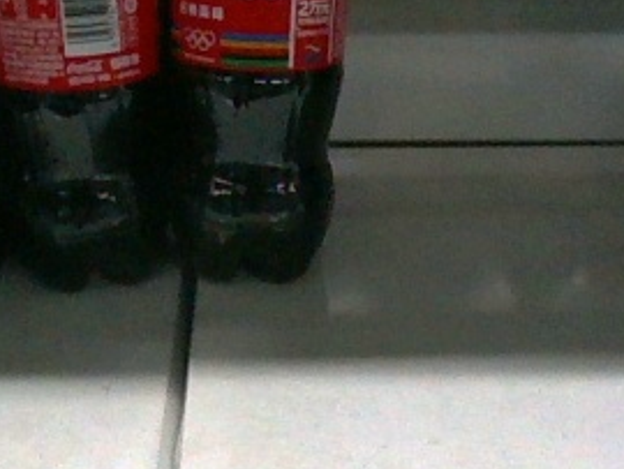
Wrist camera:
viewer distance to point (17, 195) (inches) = 16.7
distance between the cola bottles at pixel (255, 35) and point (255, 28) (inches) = 0.1
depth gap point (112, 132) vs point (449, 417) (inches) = 2.5
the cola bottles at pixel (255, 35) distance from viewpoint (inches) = 15.2
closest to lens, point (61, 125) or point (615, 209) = point (61, 125)
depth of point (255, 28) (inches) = 15.1
